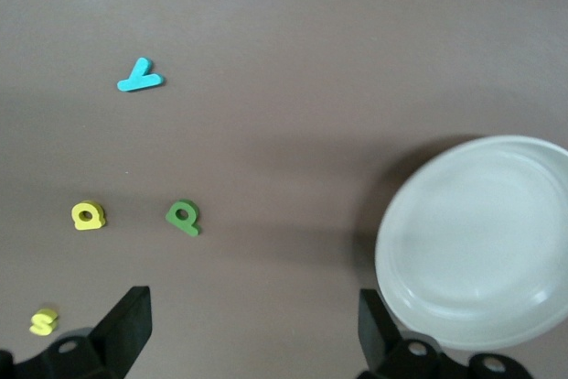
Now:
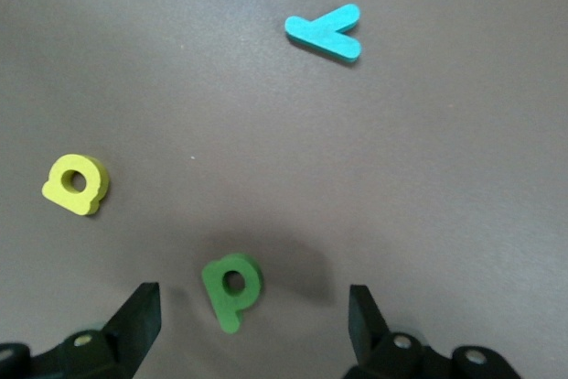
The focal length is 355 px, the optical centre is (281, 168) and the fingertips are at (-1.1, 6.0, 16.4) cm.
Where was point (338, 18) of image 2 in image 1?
[139, 68]
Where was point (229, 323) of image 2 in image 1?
[192, 232]
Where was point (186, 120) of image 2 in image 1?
[111, 158]
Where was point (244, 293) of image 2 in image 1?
[189, 215]
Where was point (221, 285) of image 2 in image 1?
[177, 218]
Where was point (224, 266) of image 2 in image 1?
[173, 210]
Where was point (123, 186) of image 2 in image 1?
[108, 204]
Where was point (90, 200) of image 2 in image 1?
[98, 219]
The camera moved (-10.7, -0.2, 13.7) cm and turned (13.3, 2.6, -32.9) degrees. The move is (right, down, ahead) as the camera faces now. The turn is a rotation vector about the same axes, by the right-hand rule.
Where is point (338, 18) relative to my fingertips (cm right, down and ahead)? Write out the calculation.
Same point in image 1: (139, 68)
Lens distortion: small
With the camera's turn undone = (139, 68) rotated by (-13.3, -2.6, 32.9) degrees = (182, 86)
Disparity in x = 182 - 338 = -156 px
Pixels from centre = 182 - 281 = -99 px
Depth = (focal length * move right - pixels from centre * move ahead) / disparity = (355 * (-10.7) - (-99) * 13.7) / (-156) = (-3798.5 - (-1356.3)) / (-156) = -2442.2 / (-156) = 15.7 cm
Right of the camera = (x - centre x) * depth / focal length = (338 - 281) * 15.7 / 355 = 2.5 cm
Down from the camera = (y - centre y) * depth / focal length = (18 - 168) * 15.7 / 355 = -6.6 cm
Offset = (right, down, depth) - fingertips = (2.5, -6.6, 15.7) - (-1.1, 6.0, 16.4) = (3.6, -12.6, -0.7) cm
Between the fingers? no
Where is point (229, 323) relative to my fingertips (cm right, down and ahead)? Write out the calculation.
Same point in image 1: (192, 232)
Lens distortion: small
With the camera's turn undone = (192, 232) rotated by (-13.3, -2.6, 32.9) degrees = (124, 250)
Disparity in x = 124 - 229 = -105 px
Pixels from centre = 124 - 281 = -157 px
Depth = (focal length * move right - pixels from centre * move ahead) / disparity = (355 * (-10.7) - (-157) * 13.7) / (-105) = (-3798.5 - (-2150.9)) / (-105) = -1647.6 / (-105) = 15.7 cm
Right of the camera = (x - centre x) * depth / focal length = (229 - 281) * 15.7 / 355 = -2.3 cm
Down from the camera = (y - centre y) * depth / focal length = (323 - 168) * 15.7 / 355 = 6.9 cm
Offset = (right, down, depth) - fingertips = (-2.3, 6.9, 15.7) - (-1.1, 6.0, 16.4) = (-1.2, 0.9, -0.7) cm
Between the fingers? yes
